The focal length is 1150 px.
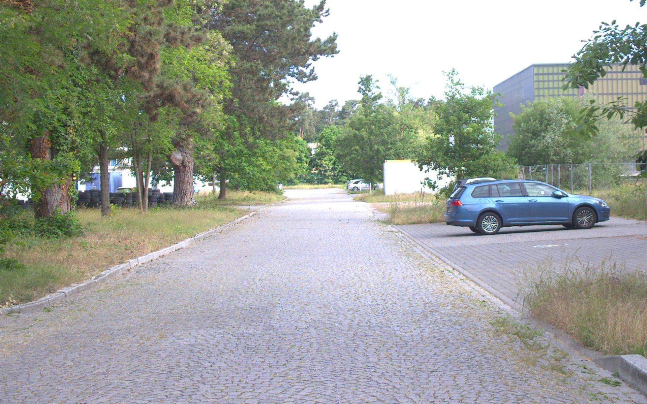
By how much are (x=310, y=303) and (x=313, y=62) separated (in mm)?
38200

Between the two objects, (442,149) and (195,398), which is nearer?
(195,398)

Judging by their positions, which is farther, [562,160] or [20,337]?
[562,160]

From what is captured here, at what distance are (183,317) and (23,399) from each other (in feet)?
15.7

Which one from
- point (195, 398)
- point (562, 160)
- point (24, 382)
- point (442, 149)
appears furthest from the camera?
point (562, 160)

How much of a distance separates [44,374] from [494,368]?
3.61m

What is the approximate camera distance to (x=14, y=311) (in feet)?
47.4

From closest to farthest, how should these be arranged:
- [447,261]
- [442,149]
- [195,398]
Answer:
1. [195,398]
2. [447,261]
3. [442,149]

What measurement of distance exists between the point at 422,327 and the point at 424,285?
5.00 meters

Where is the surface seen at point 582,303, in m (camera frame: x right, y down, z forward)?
(2.59, 1.04, 11.45)

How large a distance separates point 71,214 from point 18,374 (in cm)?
1610

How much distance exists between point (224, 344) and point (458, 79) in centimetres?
3309

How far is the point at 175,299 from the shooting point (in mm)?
15415

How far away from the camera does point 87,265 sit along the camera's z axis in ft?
64.7

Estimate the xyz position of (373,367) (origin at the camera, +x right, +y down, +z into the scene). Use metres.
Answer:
(0.41, 1.34, 9.16)

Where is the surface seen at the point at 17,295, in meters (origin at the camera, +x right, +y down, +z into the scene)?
(-3.93, 1.26, 14.94)

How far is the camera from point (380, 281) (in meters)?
17.1

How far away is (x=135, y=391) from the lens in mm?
8376

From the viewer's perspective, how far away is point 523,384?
8.47 metres

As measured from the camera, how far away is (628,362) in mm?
8943

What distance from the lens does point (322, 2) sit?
2068 inches

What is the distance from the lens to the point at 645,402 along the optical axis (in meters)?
8.07
